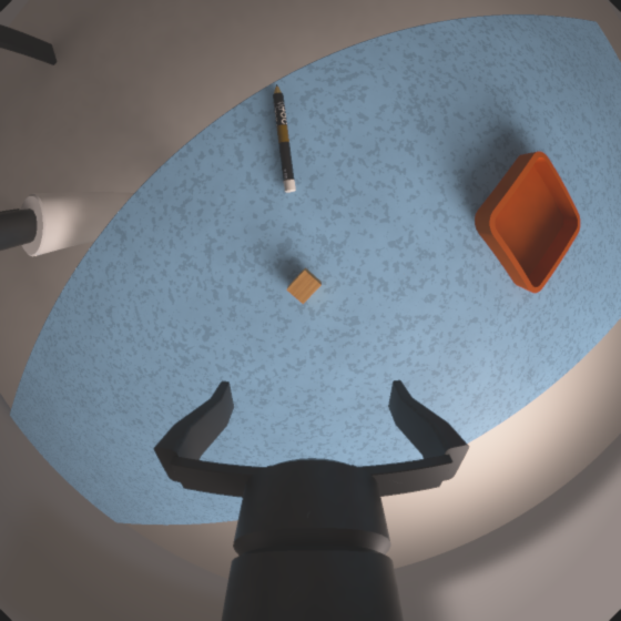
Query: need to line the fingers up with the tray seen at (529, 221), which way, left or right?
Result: Looks like right.
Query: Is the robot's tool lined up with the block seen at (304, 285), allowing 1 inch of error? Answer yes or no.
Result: No
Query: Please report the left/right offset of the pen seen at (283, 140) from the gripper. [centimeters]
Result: 2.4 centimeters to the left to line up with the pen seen at (283, 140).
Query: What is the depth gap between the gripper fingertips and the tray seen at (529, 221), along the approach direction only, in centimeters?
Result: 9.2 centimeters in the pointing direction.
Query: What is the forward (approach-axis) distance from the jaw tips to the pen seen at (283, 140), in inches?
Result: The pen seen at (283, 140): 3.6 inches.
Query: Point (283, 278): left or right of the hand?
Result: That's left.
